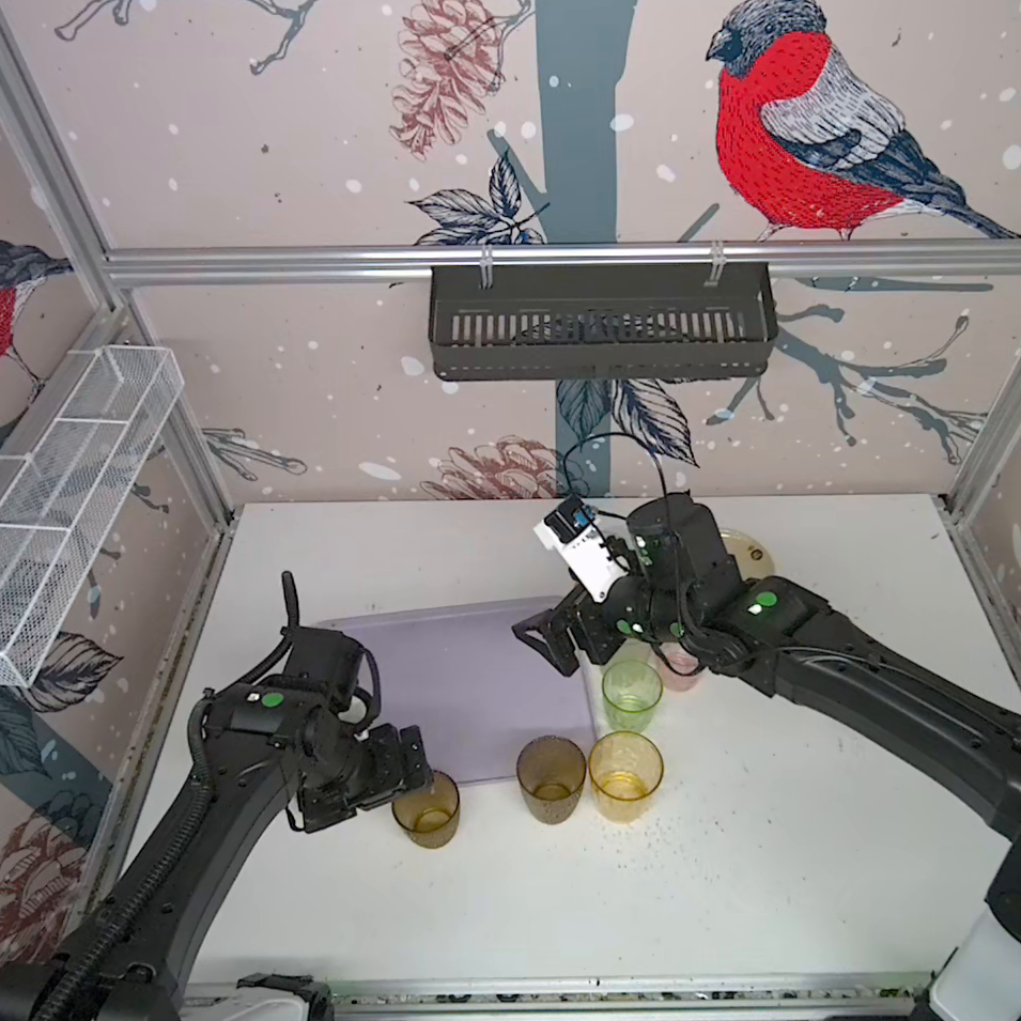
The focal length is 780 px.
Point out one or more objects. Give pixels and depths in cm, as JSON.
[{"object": "amber yellow glass", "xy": [624, 769], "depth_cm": 92.9}, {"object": "bright green glass", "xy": [630, 692], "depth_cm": 98.9}, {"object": "black hanging wire basket", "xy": [599, 326], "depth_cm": 105.9}, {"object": "white wire mesh shelf", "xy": [42, 512], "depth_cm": 79.7}, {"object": "horizontal aluminium bar", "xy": [431, 262], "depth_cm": 92.6}]
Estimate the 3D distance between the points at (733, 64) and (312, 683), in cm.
75.8
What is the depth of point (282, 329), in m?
1.04
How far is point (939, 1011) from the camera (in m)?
0.64
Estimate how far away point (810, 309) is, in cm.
102.2
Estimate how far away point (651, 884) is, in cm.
86.3
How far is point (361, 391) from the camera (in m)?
1.12
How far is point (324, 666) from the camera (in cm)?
65.5
